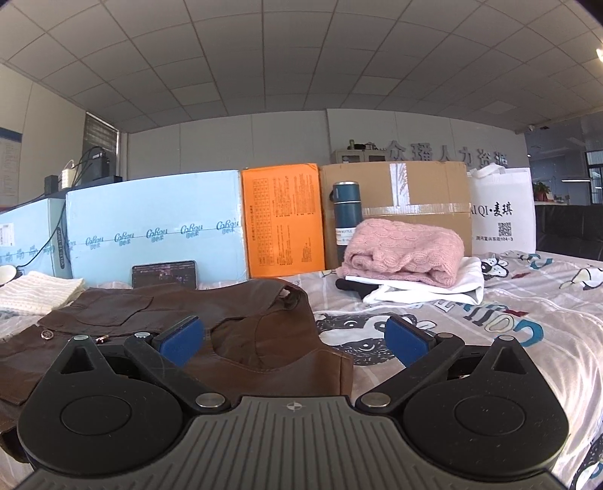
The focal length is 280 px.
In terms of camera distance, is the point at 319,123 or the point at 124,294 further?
the point at 319,123

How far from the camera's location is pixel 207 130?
3736 mm

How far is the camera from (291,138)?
3851 mm

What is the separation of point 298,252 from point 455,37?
2712 mm

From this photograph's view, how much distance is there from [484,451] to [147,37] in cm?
274.9

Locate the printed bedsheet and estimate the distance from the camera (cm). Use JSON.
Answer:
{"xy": [490, 332], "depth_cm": 24.4}

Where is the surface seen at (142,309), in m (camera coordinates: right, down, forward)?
(-0.240, 0.092, 0.401)

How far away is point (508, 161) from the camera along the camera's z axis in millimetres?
3946

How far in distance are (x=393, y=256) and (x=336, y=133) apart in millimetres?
3859

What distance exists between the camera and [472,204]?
716 mm

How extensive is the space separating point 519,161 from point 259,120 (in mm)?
4918

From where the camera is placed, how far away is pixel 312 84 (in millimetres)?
3019

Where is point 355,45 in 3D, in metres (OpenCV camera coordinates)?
(0.618, -1.997, 2.148)

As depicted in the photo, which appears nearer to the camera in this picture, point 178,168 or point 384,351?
point 384,351

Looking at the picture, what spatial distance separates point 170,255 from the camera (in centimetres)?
63.1

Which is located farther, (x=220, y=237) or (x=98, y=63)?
(x=98, y=63)

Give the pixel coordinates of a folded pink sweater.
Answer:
[403,248]

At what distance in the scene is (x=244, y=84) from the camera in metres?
2.895

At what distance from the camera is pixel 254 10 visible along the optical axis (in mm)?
1584
